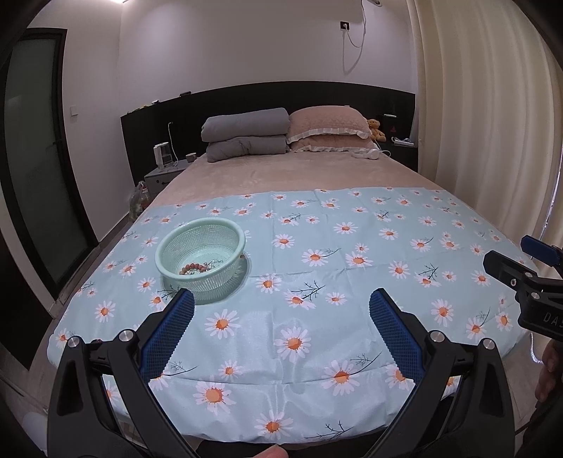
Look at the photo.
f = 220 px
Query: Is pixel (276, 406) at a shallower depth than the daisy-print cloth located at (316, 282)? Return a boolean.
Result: true
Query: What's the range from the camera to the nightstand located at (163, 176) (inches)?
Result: 63 in
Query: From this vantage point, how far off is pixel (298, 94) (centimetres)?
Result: 166 cm
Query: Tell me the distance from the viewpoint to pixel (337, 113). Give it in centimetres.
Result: 148 cm
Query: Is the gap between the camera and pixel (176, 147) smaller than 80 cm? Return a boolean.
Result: false
